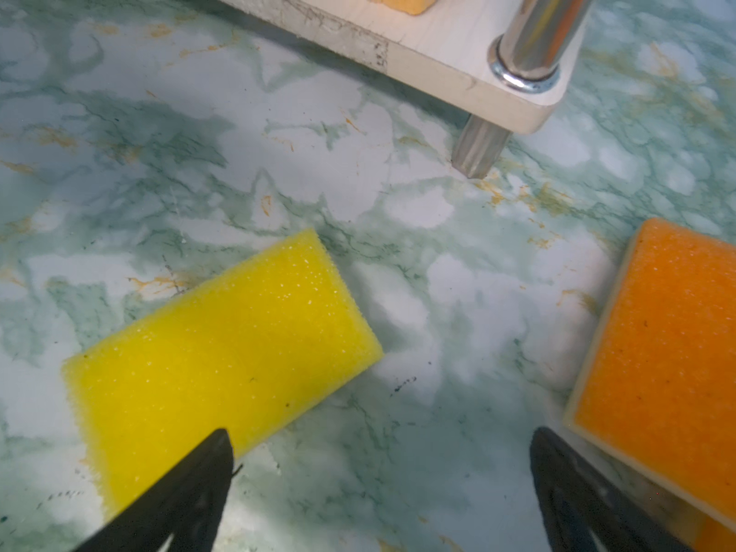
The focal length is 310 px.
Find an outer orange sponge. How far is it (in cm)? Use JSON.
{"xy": [683, 399], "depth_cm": 13.0}
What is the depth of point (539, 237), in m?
0.18
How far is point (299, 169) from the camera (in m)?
0.18
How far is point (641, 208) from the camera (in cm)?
19.3
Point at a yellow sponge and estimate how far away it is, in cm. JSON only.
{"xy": [238, 355], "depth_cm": 13.1}
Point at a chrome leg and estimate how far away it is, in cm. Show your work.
Position in the image: (483, 139)
Endpoints: (459, 137), (497, 159)
Apparent size = sqrt((497 - 459)^2 + (159 - 137)^2) = 44 px
Actual size: about 2.4 cm
Distance from the camera = focal length * actual size / apparent size = 310 * 2.4 / 44 = 16.9 cm
